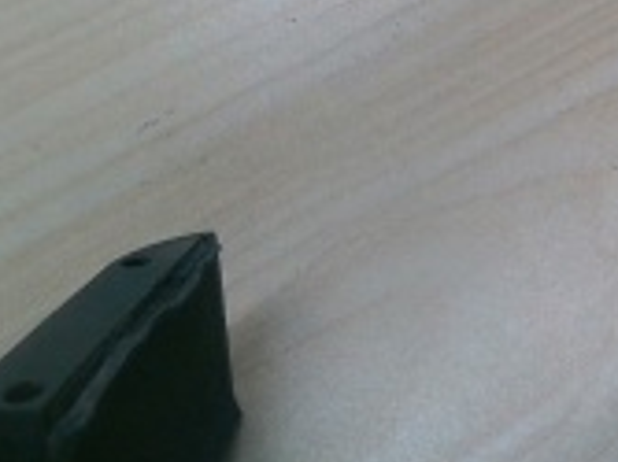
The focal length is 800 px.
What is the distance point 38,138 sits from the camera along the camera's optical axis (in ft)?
0.435

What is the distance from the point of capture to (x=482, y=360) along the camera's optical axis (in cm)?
10.4

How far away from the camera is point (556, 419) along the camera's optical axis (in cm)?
9.9

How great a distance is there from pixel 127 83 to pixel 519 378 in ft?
0.257

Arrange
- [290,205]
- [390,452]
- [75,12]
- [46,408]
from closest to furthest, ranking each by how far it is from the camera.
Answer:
[46,408], [390,452], [290,205], [75,12]

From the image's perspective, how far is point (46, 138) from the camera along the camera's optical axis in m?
0.132

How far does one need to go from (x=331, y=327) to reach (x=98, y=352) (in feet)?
0.145

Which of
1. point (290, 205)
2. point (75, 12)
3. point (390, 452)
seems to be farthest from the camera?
point (75, 12)

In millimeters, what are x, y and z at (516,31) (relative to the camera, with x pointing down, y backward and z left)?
(-33, -130, -35)

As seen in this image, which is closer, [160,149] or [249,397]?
[249,397]

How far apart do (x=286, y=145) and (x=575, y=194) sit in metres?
0.044

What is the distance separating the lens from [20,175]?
13.0 cm

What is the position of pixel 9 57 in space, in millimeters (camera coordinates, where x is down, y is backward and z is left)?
(-29, -142, 48)

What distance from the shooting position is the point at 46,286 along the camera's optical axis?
0.394 feet

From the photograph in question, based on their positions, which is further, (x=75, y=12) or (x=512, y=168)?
(x=75, y=12)

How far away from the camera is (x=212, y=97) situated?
132 mm

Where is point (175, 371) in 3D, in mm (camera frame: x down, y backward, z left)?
(13, -80, 12)

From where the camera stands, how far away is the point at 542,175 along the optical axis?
0.381 ft

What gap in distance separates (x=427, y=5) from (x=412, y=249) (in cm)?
4.7

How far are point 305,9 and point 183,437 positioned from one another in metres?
0.082

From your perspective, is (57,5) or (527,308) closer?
(527,308)

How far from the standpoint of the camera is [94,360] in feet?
0.231

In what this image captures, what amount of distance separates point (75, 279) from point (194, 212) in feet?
0.061
